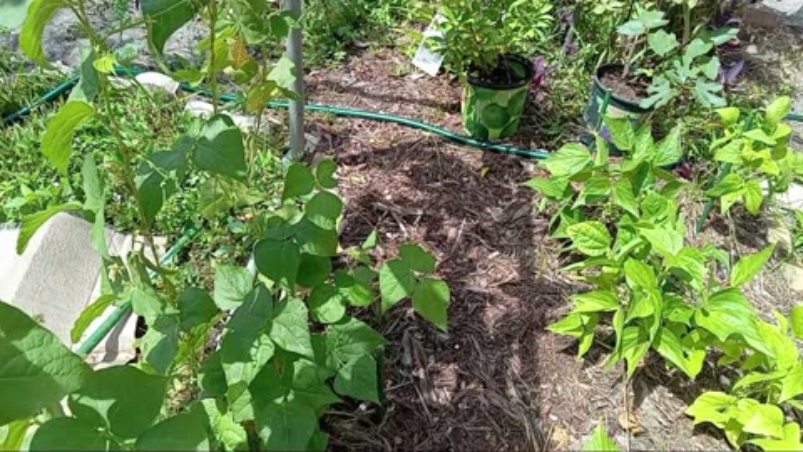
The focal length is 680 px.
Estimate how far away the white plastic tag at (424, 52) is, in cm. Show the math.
Opposite edges: (441, 16), (418, 68)
Actual span ~ 21.7 cm
Span in the image = sqrt((441 - 418)**2 + (68 - 16)**2) = 57 px
Depth = focal length * actual span / span in the image = 680 * 21.7 / 57 = 258.9 cm
